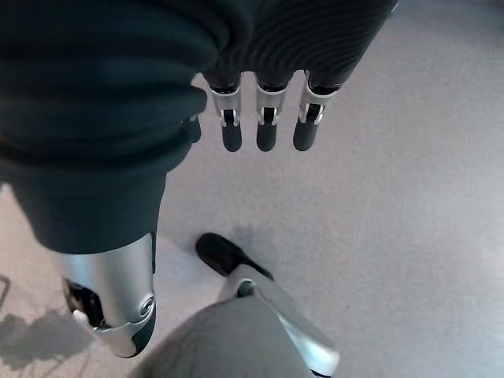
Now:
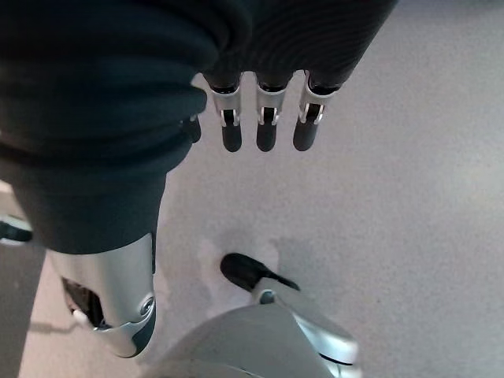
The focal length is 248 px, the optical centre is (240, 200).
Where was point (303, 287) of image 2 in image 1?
[277, 279]
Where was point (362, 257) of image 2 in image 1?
[341, 261]
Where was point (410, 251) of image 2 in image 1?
[388, 265]
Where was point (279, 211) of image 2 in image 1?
[269, 199]
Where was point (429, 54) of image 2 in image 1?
[453, 73]
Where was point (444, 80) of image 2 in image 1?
[460, 103]
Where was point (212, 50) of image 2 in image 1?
on the gripper
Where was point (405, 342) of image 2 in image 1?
[363, 350]
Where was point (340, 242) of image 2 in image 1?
[323, 243]
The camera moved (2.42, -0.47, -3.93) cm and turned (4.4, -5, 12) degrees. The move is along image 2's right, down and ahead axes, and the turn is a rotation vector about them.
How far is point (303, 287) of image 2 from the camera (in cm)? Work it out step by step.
Same point in image 1: (277, 279)
Lens distortion: small
With the camera's turn undone = (277, 279) rotated by (-4.4, 5, -12) degrees = (319, 290)
Shift in x = 319 - 303 = 16 px
Pixels from centre = 319 - 240 = 79 px
Depth = (focal length * move right - pixels from centre * move ahead) / shift = (248 * 2.42 - 79 * (-3.93)) / 16 = (600.16 - (-310.47)) / 16 = 910.63 / 16 = 56.9 cm
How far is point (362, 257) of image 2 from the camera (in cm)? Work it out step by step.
Same point in image 1: (341, 261)
Lens distortion: small
With the camera's turn undone = (341, 261) rotated by (-4.4, 5, -12) degrees = (383, 258)
Shift in x = 383 - 362 = 21 px
Pixels from centre = 383 - 240 = 143 px
Depth = (focal length * move right - pixels from centre * move ahead) / shift = (248 * 2.42 - 143 * (-3.93)) / 21 = (600.16 - (-561.99)) / 21 = 1162.15 / 21 = 55.3 cm
